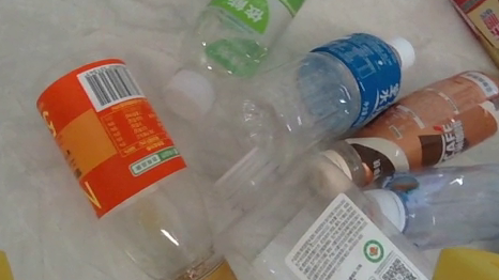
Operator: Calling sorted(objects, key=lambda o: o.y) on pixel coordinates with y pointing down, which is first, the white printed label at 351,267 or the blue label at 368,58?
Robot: The blue label
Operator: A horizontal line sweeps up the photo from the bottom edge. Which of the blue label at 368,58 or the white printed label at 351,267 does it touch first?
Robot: The white printed label
